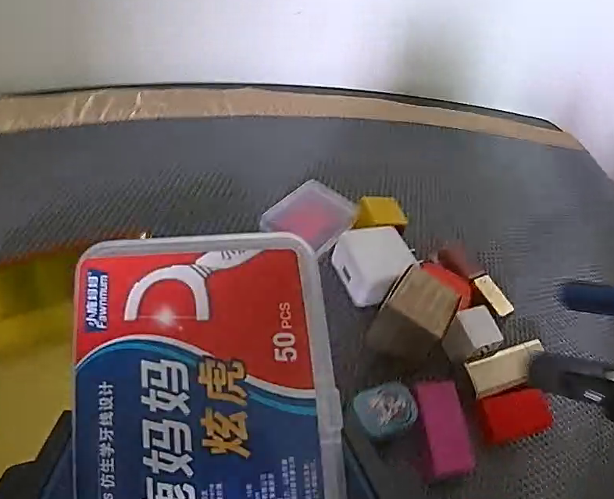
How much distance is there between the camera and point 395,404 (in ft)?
0.91

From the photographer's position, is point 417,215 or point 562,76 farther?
point 562,76

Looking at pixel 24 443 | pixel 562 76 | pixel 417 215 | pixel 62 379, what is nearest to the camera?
pixel 24 443

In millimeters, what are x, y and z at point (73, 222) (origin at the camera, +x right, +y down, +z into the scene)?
(-167, -21, 317)

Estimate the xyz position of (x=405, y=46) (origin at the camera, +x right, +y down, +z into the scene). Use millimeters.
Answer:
(131, -252, 555)

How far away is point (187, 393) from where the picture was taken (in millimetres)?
101

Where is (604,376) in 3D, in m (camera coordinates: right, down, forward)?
(0.146, 0.055, 0.192)

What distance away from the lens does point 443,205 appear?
1.457 ft

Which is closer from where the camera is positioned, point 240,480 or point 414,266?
point 240,480

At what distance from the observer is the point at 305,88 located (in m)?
0.54

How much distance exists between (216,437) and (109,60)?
18.14 inches

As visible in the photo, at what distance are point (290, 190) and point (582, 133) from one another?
69.4 cm

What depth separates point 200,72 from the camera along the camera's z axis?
0.49 meters

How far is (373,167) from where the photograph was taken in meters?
0.45

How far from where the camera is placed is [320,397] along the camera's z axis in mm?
106

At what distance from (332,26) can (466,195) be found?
0.24 meters

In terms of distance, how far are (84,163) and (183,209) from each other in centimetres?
9.9

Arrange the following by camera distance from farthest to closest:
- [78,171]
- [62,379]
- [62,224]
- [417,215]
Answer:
[417,215], [78,171], [62,224], [62,379]

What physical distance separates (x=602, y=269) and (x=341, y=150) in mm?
320

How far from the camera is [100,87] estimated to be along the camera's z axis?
458mm

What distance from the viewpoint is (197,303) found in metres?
0.11

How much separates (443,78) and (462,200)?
0.24m

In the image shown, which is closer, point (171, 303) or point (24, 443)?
point (171, 303)
